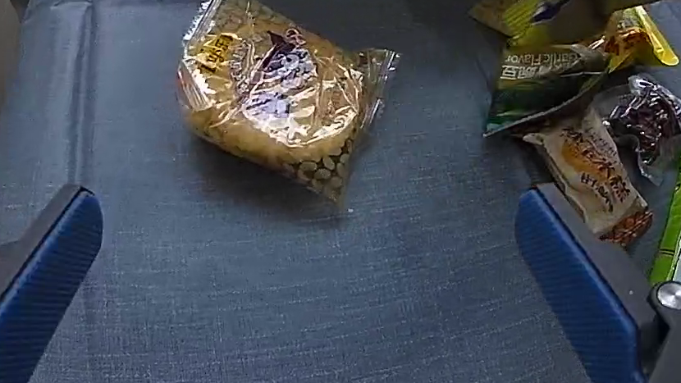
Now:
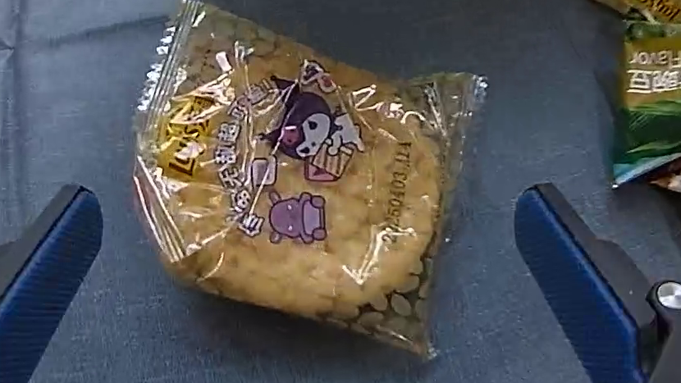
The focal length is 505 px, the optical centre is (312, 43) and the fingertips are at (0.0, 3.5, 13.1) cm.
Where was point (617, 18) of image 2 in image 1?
[504, 38]
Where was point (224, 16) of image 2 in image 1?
out of view
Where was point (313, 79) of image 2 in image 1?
[293, 37]
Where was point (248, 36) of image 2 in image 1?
[256, 9]
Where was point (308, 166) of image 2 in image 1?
[282, 79]
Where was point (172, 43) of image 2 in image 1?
[209, 6]
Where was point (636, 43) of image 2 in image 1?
[510, 50]
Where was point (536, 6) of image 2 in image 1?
[452, 28]
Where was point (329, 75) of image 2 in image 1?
[303, 37]
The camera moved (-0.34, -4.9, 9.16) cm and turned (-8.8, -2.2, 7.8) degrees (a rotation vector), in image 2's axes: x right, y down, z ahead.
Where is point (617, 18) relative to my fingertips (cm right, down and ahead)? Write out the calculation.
Match in image 1: (504, 38)
Lens distortion: too large to triangulate
Depth by eye ~ 18.2 cm
Right of the camera ~ 12.7 cm
Down from the camera ~ -1.0 cm
Offset = (right, down, depth) - fingertips = (12.7, -1.0, 18.2) - (0.0, 3.5, 13.1) = (12.7, -4.5, 5.1) cm
Would closing now pinch that exact spot? no
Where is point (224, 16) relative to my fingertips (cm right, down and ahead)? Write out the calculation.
Match in image 1: out of view, so can't triangulate
Depth by eye ~ 15.7 cm
Right of the camera = (x - centre x) * depth / focal length = (224 - 312) * 15.7 / 505 = -2.7 cm
Down from the camera = (y - centre y) * depth / focal length = (16 - 43) * 15.7 / 505 = -0.8 cm
Offset = (right, down, depth) - fingertips = (-2.7, -0.8, 15.7) - (0.0, 3.5, 13.1) = (-2.7, -4.3, 2.6) cm
Would closing now pinch that exact spot? no
